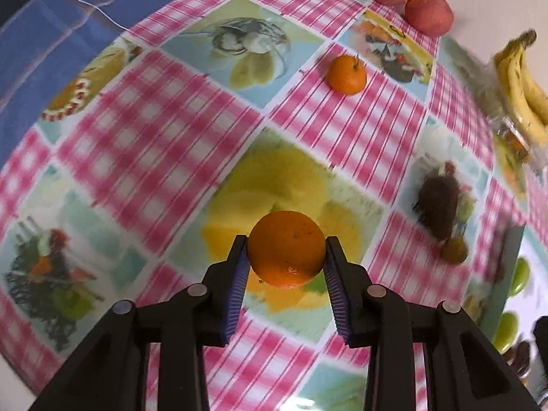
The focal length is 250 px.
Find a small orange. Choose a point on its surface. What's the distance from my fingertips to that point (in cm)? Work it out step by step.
Where the fingertips would meet: pixel (282, 241), depth: about 13.1 cm
Small orange: pixel (284, 243), depth: about 9.7 cm
Forward = object depth - fingertip depth = 9.7 - 13.1 = -3.4 cm
Right of the fingertips: about 0.1 cm
Down from the fingertips: about -0.8 cm
Distance = sqrt(forward^2 + right^2 + down^2) = sqrt((-3.4)^2 + 0.1^2 + (-0.8)^2) = 3.5 cm
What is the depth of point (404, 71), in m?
0.243
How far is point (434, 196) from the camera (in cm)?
18.0
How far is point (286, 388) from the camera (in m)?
0.127
